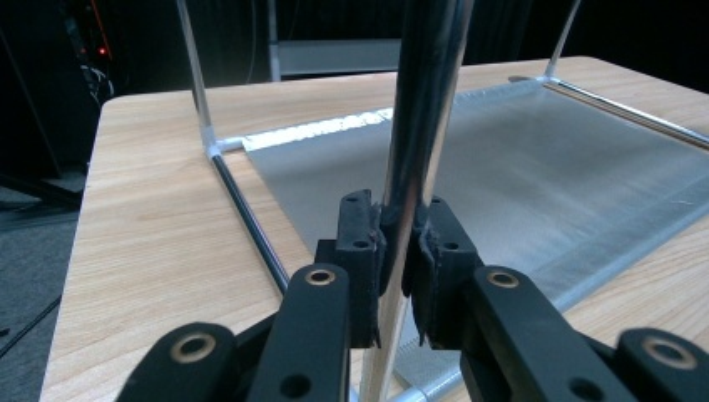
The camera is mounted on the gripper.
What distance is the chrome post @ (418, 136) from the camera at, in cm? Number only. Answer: 7.5
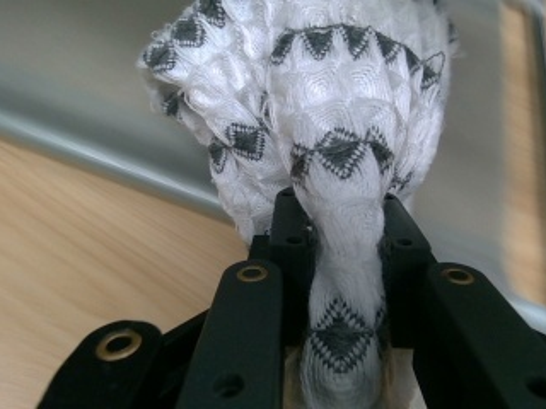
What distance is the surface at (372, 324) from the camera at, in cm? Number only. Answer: 7.4
